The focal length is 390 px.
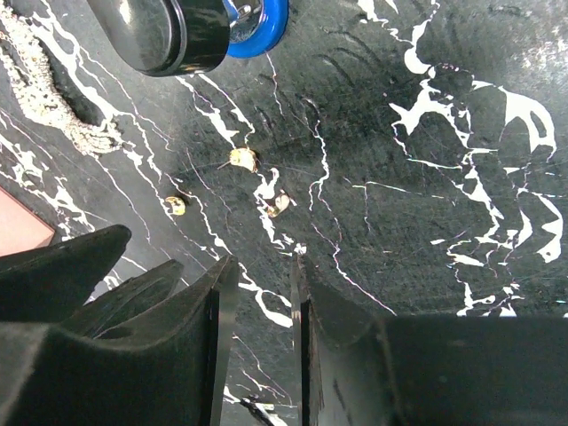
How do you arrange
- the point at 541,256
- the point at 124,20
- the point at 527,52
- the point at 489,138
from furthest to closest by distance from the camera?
the point at 541,256
the point at 489,138
the point at 527,52
the point at 124,20

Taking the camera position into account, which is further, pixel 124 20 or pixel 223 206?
pixel 223 206

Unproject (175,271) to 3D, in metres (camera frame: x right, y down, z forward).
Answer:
(-0.058, 0.031, 0.204)

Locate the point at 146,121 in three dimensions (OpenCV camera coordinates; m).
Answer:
(-0.071, -0.048, 0.200)

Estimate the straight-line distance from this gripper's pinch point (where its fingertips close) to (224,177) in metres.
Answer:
0.070

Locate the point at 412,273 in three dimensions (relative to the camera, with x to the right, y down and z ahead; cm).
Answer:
(6.5, 3.1, 19.6)

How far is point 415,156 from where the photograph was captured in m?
0.159

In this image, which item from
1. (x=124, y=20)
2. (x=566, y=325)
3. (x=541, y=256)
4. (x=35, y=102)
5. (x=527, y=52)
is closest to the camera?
(x=566, y=325)

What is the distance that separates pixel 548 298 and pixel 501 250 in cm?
3.5

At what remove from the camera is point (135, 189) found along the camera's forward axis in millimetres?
235

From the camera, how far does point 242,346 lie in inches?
11.83

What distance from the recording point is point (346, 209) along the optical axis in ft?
0.615

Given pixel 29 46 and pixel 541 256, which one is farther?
pixel 29 46

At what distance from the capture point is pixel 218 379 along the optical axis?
10.2 cm

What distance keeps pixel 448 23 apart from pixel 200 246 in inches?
7.12

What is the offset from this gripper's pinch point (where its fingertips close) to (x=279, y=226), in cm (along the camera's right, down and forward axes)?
(0.6, -1.2, 6.2)

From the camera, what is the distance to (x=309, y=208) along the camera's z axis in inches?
7.69

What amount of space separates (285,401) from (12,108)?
0.981 feet

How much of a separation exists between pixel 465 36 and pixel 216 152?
120 mm

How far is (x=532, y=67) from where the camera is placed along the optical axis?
0.127 m

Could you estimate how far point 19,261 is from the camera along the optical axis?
0.177m

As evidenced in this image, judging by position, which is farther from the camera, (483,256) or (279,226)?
(279,226)

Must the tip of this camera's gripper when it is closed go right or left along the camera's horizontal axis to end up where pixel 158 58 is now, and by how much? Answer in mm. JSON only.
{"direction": "left", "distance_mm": 25}

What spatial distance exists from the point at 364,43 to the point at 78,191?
0.210m

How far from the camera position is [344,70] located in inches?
5.87

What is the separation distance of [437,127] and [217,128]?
9.9 centimetres

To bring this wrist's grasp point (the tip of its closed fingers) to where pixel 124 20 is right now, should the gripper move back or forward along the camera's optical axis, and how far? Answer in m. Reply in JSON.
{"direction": "back", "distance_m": 0.049}
